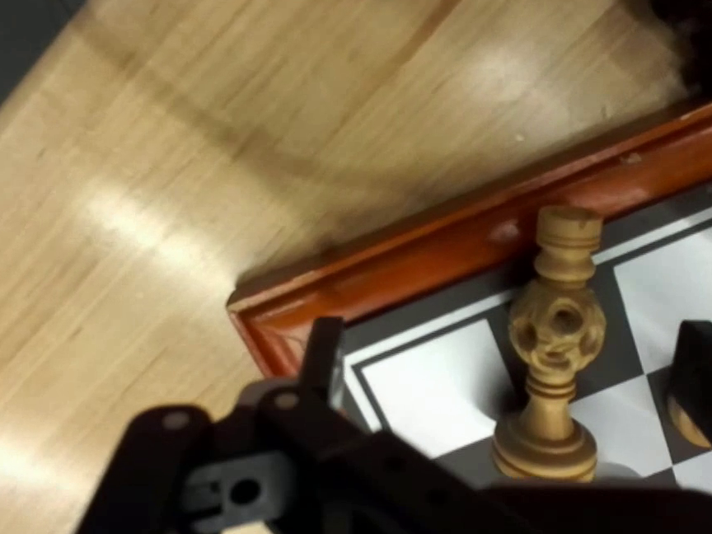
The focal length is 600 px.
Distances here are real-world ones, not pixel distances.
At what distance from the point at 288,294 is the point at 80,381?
0.077 m

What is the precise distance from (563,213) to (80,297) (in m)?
0.142

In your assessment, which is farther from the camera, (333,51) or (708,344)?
(333,51)

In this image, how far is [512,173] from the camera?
0.174m

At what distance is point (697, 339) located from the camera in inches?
5.60

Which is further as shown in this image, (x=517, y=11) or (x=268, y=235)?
(x=268, y=235)

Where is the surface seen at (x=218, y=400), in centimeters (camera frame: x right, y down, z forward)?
(-4.5, 4.4, 20.3)

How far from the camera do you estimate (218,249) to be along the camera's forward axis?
0.602 feet

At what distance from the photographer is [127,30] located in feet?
0.530

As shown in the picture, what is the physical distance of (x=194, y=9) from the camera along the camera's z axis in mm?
160

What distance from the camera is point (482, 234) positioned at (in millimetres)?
167

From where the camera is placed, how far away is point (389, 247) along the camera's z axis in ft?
0.569

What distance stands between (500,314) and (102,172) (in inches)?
4.66

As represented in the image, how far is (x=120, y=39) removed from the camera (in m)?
0.162

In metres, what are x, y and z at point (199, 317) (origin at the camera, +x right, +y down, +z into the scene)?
(-0.048, 0.016, 0.192)

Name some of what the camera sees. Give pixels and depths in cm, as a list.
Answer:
- chess board [408, 276]: 17.2 cm

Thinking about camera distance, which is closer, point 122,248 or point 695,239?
point 695,239

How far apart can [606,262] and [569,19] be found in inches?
2.63
